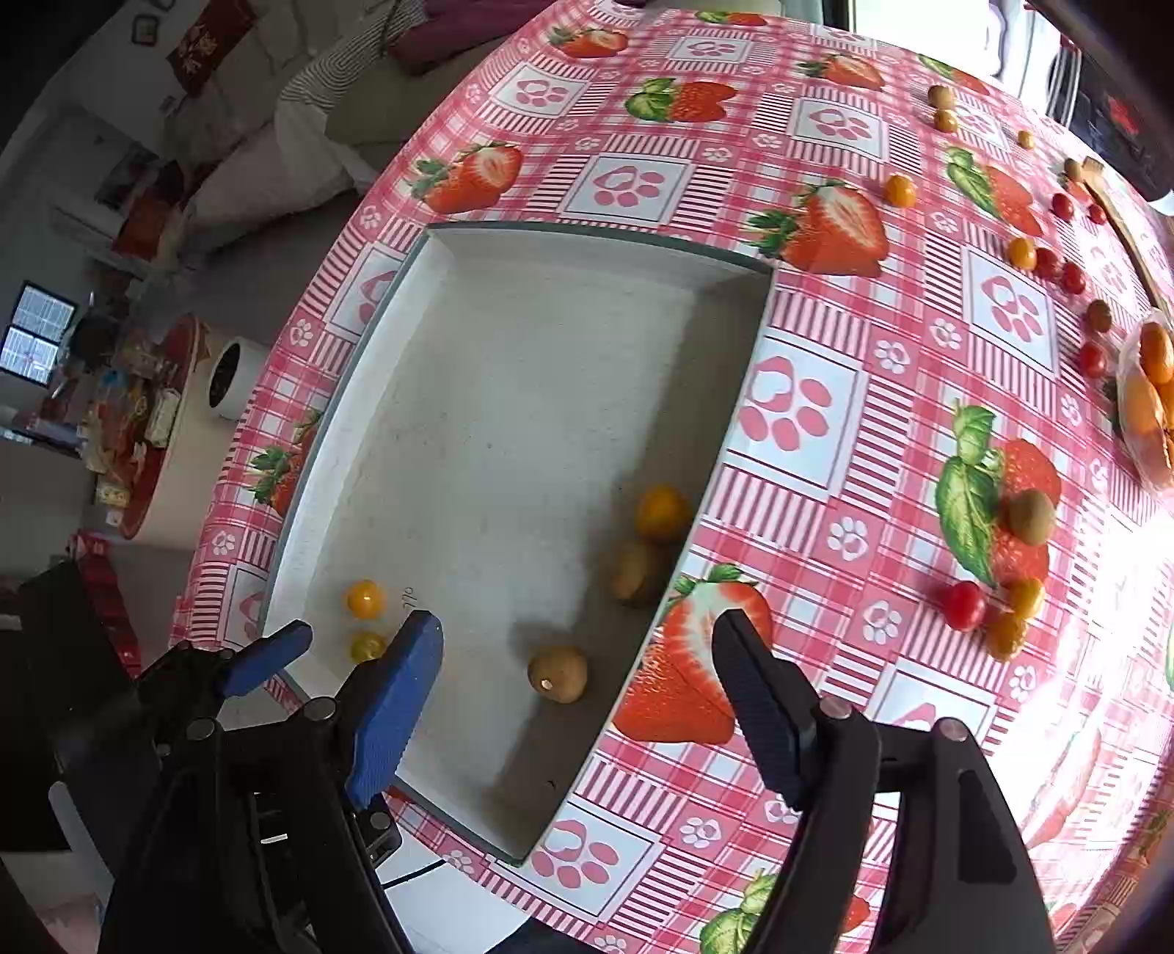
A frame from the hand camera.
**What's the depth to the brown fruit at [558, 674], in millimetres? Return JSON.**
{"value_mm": 176}

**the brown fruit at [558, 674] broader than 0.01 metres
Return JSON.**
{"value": true}

